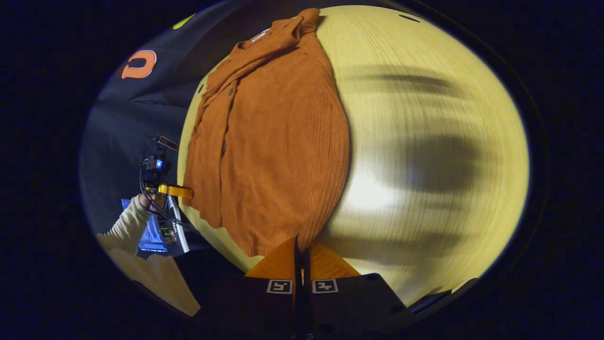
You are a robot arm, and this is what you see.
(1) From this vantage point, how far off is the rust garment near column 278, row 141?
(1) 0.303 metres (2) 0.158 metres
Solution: (2)
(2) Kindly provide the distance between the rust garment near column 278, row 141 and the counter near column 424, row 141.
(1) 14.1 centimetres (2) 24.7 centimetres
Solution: (1)
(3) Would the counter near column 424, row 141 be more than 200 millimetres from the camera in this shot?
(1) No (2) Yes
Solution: (1)
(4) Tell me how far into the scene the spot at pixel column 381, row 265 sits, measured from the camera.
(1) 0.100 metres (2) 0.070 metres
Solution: (1)
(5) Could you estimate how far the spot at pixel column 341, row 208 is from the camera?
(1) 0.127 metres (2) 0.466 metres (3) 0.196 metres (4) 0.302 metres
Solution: (1)
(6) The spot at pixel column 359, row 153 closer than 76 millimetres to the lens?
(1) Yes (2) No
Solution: (2)
